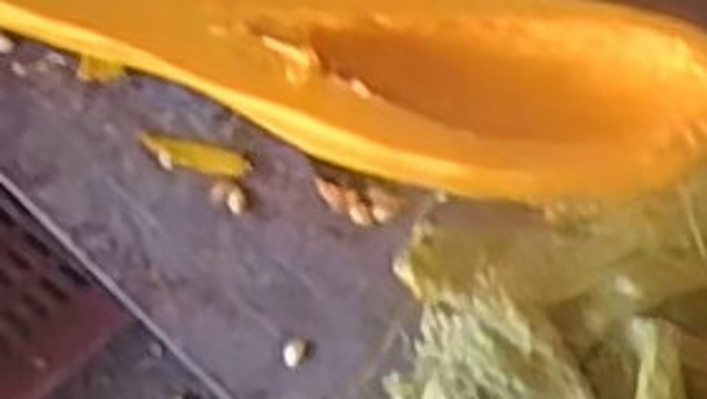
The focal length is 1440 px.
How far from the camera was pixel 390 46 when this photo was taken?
2.050ft

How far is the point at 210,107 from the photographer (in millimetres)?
668

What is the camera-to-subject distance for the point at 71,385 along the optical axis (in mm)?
1028

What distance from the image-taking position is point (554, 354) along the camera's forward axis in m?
0.533

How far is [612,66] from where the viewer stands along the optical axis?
0.614 metres

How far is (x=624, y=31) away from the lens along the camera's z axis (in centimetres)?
61.6

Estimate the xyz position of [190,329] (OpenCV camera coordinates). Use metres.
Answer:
(-0.067, 0.054, 0.609)

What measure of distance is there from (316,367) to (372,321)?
0.099 feet

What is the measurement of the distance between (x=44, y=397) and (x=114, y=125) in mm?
403

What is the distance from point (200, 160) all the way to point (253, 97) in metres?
0.052

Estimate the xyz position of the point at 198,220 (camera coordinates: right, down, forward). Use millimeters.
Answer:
(-67, 9, 640)

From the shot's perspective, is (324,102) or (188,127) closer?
(324,102)

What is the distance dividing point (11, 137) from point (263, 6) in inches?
5.16

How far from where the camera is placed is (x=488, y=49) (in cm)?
62.2

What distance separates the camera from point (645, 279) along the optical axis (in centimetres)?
55.0

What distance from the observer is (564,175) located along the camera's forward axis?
55.6 cm

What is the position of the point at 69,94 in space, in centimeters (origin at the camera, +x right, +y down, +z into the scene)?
(-12.9, -4.8, 67.7)

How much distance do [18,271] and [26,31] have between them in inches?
16.86

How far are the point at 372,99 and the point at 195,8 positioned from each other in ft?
0.340
